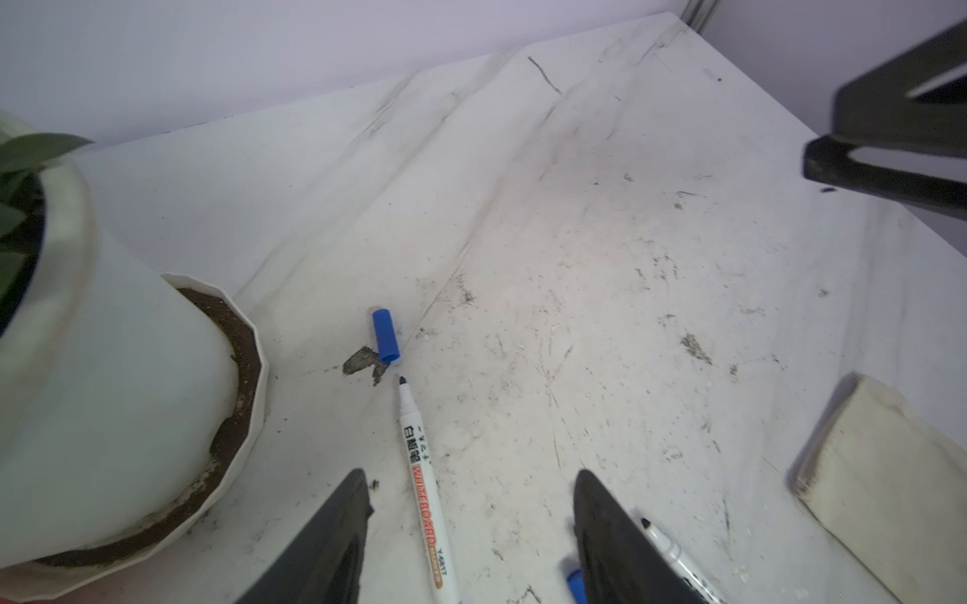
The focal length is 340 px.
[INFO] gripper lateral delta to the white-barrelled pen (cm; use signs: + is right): -3.4
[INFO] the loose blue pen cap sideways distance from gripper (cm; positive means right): -6.2
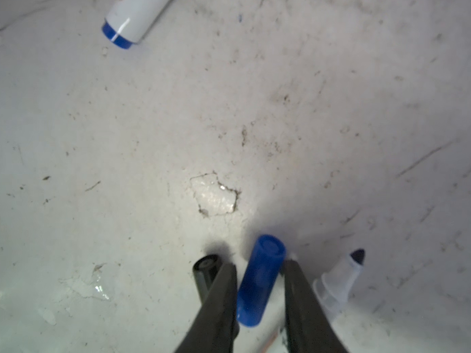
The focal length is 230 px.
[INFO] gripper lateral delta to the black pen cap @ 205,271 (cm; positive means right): -2.4
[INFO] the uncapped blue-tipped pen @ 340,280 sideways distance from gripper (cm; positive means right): 3.4
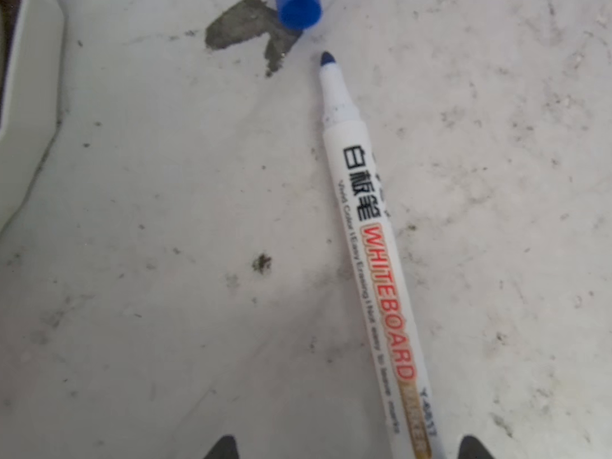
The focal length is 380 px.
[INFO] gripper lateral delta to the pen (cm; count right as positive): 0.6
